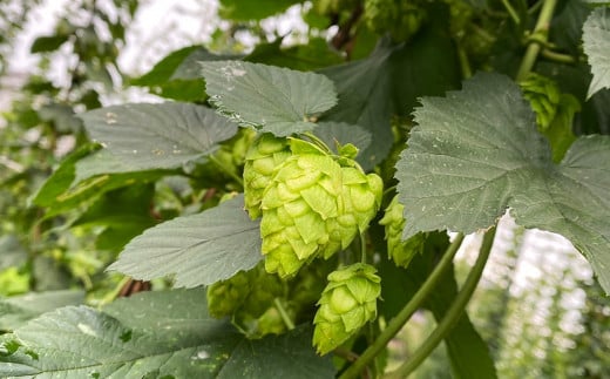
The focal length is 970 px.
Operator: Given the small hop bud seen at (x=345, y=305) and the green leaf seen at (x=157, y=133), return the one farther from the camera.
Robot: The green leaf
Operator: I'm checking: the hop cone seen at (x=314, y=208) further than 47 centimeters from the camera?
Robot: No
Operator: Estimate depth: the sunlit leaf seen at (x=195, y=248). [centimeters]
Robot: Approximately 31.7 centimeters
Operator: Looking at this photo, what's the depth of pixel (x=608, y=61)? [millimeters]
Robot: Approximately 314 millimeters
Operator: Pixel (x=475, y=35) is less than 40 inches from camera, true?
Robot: Yes
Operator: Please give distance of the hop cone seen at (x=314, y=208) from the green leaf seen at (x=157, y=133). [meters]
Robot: Approximately 0.142 meters
